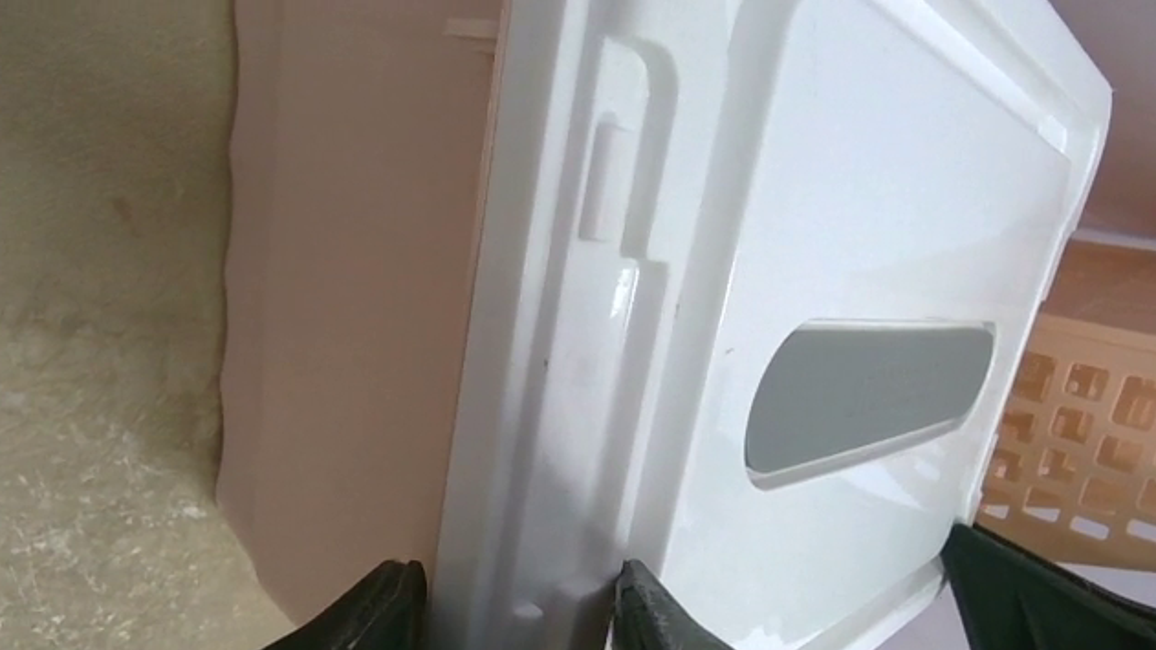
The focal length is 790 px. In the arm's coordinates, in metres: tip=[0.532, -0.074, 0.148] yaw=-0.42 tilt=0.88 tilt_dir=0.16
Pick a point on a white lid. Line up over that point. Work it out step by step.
White lid: pixel (794, 169)
Where the gripper would land: (276, 441)
Offset right in the image ≈ 0.047 m
Offset up in the image ≈ 0.071 m
Image right, in the arm's axes = (cos(yaw), sin(yaw)) = (cos(-0.42), sin(-0.42)) = (0.913, -0.408)
Image up, in the arm's axes = (-sin(yaw), cos(yaw)) = (0.408, 0.913)
Move = offset right · image right + offset up · image up = 0.047 · (0.913, -0.408) + 0.071 · (0.408, 0.913) = (0.072, 0.046) m
Goal = tip + move = (0.532, -0.074) + (0.072, 0.046) = (0.604, -0.028) m
Length of the move = √(0.072² + 0.046²) = 0.085 m
Lined up before moving (within 0.02 m)? 0.085 ≥ 0.02, so no
